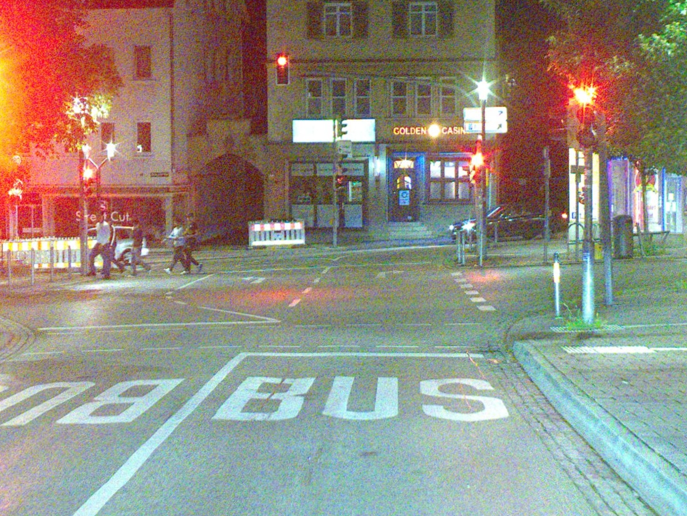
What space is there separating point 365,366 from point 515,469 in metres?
8.03

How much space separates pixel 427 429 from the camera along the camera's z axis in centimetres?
1434

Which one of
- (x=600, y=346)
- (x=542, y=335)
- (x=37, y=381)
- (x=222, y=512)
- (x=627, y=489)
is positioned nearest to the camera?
(x=222, y=512)

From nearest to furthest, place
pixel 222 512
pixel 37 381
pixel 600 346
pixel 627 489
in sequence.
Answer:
pixel 222 512 < pixel 627 489 < pixel 37 381 < pixel 600 346

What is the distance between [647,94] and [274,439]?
8832 millimetres

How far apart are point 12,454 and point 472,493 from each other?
3.55 meters

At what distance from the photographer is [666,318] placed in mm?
26448

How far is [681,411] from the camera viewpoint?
46.1ft

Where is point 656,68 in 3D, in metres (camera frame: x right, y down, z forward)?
(3.46, -2.08, 21.70)

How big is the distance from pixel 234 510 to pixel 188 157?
7005 cm

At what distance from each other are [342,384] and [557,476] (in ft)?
20.6

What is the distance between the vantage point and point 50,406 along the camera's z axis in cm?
1629

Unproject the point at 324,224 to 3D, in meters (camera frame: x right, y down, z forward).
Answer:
(-0.77, -1.32, 78.92)

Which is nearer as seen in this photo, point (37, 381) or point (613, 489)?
point (613, 489)

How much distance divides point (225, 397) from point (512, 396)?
8.30 ft

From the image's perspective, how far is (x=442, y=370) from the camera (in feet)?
65.3

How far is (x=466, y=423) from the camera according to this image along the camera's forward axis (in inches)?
584

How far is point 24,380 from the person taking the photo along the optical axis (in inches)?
747

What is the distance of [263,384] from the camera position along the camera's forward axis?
1789 cm

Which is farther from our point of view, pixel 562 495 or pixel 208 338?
pixel 208 338

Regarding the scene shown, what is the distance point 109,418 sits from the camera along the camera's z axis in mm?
15238

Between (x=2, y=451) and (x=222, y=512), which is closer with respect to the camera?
(x=222, y=512)

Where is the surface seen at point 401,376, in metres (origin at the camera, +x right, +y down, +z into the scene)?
(0.56, 1.13, 18.97)
